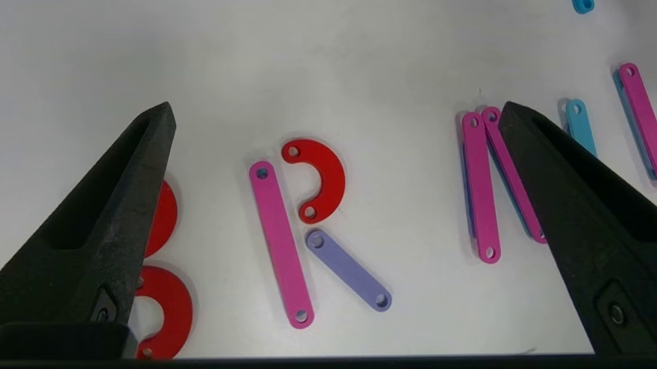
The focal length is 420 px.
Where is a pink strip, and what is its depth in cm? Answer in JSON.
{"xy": [261, 172], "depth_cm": 33.1}
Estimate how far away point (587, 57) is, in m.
0.412
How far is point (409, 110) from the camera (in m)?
0.367
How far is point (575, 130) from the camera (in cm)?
38.8
